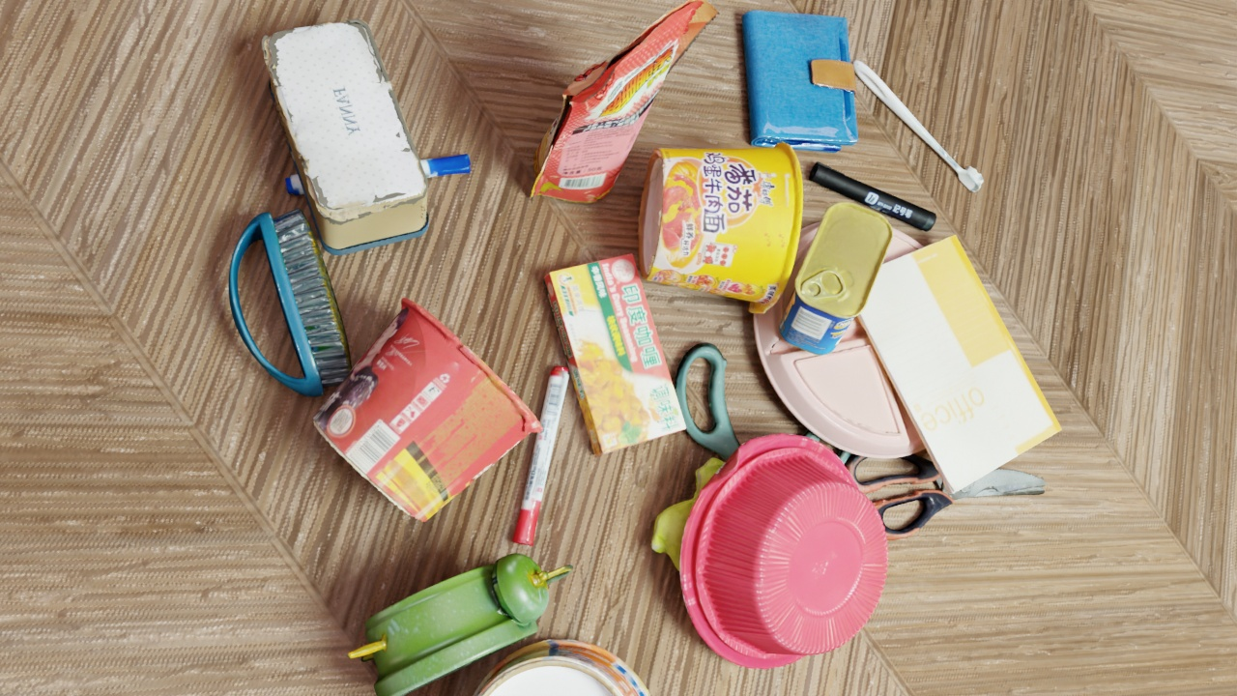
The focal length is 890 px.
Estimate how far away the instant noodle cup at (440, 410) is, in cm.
63.6
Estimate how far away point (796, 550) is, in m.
0.670
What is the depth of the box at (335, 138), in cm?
67.6
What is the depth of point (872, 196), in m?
0.839
